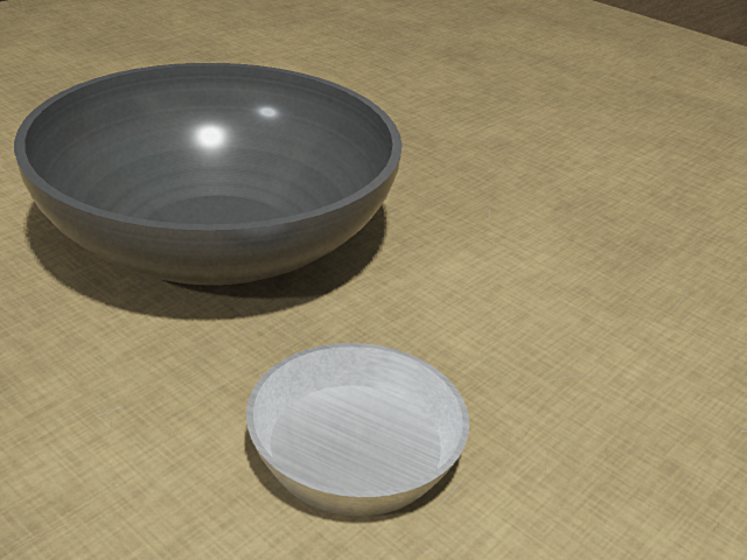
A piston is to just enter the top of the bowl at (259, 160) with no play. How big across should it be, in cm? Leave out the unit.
14.5
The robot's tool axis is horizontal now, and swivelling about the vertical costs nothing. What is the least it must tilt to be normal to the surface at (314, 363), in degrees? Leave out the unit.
21
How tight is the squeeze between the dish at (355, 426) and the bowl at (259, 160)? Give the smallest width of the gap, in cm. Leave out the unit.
3.6
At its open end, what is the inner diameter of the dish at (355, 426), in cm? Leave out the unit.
6.6
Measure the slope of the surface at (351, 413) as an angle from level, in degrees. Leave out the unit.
0
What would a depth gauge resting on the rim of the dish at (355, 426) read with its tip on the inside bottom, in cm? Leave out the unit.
1.3
